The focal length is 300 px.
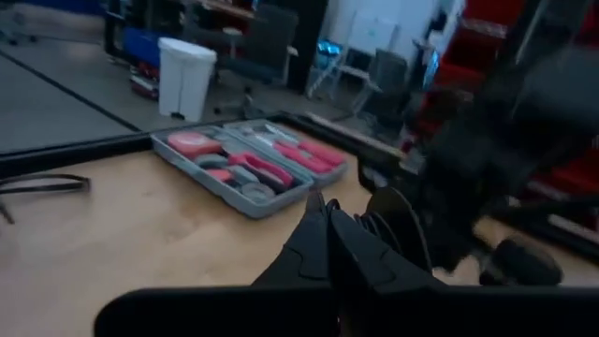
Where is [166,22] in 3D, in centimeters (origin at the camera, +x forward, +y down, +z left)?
(330.6, -162.9, 148.8)

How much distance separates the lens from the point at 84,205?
28.3 cm

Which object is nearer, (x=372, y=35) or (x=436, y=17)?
(x=436, y=17)

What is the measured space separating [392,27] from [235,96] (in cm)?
229.4

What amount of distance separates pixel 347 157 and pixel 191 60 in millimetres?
2192

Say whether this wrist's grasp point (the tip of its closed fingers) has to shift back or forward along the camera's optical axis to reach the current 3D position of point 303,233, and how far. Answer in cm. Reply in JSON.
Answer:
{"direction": "back", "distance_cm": 2.5}

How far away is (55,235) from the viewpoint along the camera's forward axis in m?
0.244

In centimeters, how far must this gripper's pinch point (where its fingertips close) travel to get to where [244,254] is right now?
19.8

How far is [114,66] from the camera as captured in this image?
11.485 ft

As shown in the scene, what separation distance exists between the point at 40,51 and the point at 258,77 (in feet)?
8.030

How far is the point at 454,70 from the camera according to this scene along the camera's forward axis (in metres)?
1.632

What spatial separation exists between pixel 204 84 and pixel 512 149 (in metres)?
2.608

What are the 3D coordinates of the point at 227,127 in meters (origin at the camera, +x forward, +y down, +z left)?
(0.507, -0.072, 0.123)

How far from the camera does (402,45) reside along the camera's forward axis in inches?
156.81

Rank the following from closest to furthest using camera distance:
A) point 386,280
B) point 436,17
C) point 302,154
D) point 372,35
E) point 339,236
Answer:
point 386,280 < point 339,236 < point 302,154 < point 436,17 < point 372,35

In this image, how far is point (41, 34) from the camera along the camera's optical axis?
360.8 centimetres

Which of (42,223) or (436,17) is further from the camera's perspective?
(436,17)

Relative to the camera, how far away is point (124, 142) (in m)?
0.381

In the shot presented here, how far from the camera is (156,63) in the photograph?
110.17 inches

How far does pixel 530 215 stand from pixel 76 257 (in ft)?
2.118

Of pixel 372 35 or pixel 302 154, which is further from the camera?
pixel 372 35

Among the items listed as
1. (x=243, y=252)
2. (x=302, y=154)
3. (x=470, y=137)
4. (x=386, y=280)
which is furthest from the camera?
(x=302, y=154)

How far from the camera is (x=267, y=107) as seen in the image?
3278 mm

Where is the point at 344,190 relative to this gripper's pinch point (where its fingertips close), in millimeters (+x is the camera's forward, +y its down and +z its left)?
(364, 11, -58)

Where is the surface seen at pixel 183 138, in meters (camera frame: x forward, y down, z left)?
(0.417, -0.045, 0.162)

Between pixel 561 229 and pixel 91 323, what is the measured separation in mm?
683

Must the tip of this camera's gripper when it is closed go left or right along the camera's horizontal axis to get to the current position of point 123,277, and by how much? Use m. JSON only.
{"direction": "left", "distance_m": 0.145}
